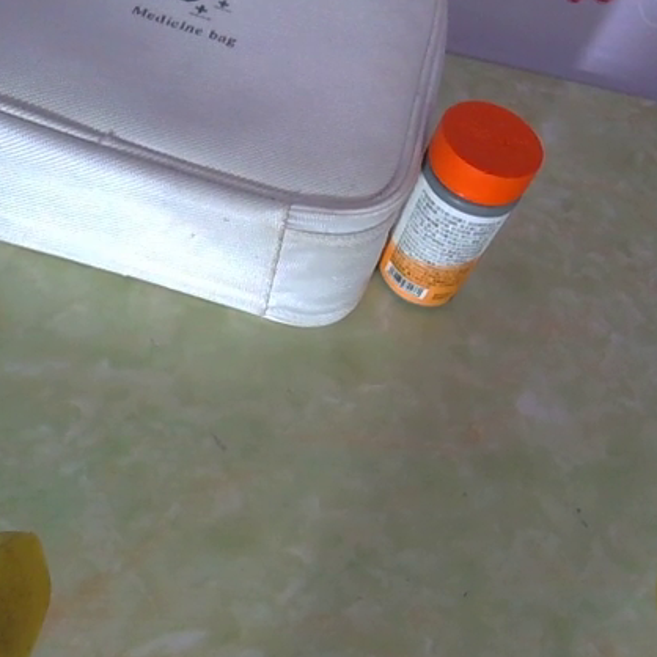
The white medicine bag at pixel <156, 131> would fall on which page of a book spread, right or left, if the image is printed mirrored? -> Right
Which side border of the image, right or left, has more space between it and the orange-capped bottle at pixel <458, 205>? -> Left
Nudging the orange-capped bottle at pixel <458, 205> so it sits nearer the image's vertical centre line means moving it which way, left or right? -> Left
